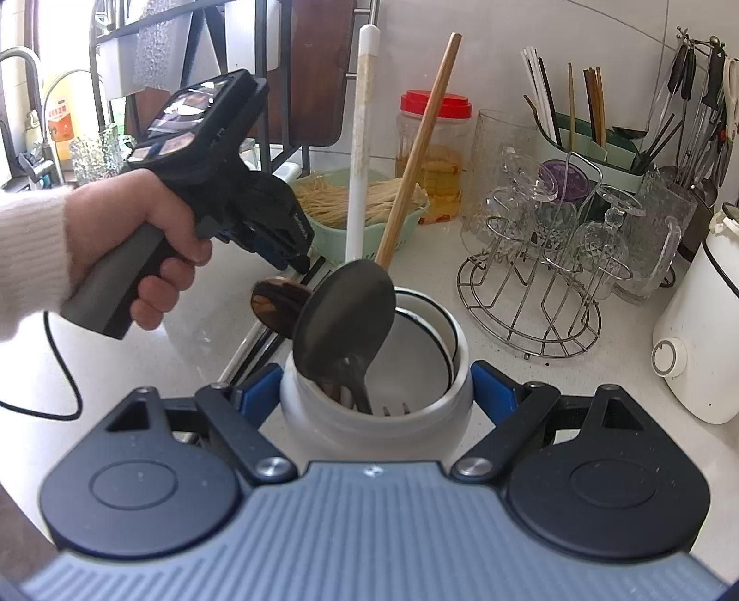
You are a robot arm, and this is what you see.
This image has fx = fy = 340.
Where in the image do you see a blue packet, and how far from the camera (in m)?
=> No blue packet in view, so I can't say.
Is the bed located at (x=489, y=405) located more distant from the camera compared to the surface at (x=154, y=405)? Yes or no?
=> The camera can't see the bed from here.
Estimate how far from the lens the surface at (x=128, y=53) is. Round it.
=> The z-distance from the camera to the surface at (x=128, y=53) is 0.29 m.
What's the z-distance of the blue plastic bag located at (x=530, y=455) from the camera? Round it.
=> I can't spot any blue plastic bag.
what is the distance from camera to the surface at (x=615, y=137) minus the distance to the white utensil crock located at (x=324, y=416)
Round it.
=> The front-to-back separation from the white utensil crock located at (x=324, y=416) back to the surface at (x=615, y=137) is 0.27 m.
